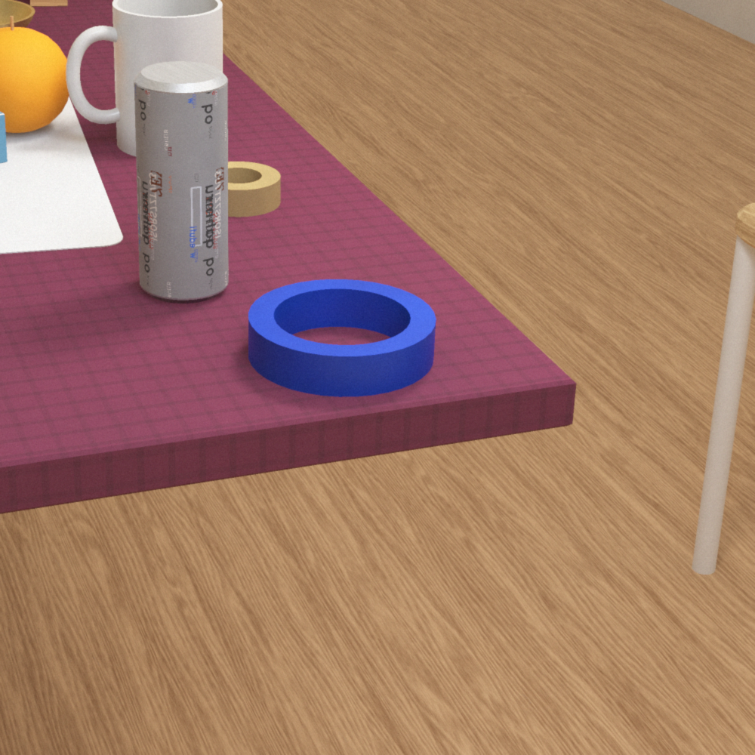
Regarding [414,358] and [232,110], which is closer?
[414,358]

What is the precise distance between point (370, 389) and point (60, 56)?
0.485 m

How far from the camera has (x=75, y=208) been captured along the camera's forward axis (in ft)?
3.797

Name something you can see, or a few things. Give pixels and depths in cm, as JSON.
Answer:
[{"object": "can", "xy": [182, 180], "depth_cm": 98.6}]

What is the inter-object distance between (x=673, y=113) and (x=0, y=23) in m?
2.420

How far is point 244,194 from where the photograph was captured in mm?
1149

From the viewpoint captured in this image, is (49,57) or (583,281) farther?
(583,281)

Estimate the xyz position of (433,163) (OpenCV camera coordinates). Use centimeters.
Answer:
(11.0, -42.0, 339.4)

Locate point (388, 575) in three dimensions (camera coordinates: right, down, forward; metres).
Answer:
(0.013, 0.235, 2.054)

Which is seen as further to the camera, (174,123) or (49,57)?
(49,57)

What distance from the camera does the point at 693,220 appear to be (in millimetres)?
3159

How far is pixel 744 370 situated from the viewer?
8.520 ft

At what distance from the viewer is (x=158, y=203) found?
3.265 feet

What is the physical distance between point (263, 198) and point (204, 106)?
7.41 inches

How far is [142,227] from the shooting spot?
1.012 m

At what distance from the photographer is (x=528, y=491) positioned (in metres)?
2.247

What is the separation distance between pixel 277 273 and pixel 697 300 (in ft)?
6.090

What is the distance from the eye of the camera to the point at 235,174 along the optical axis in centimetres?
118.9
